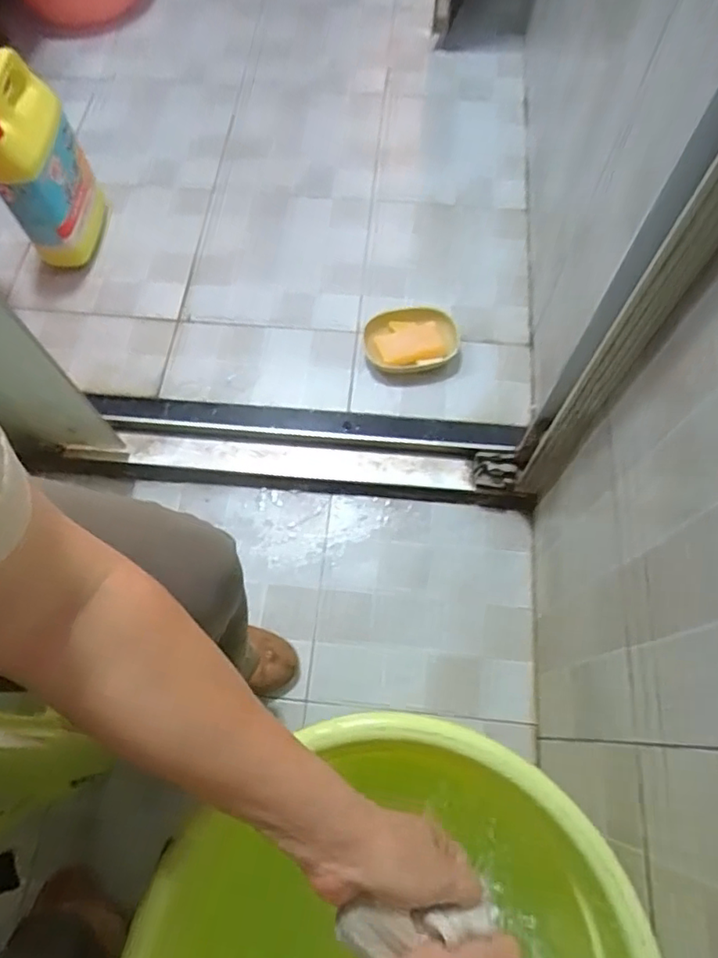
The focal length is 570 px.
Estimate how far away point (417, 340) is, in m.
0.900
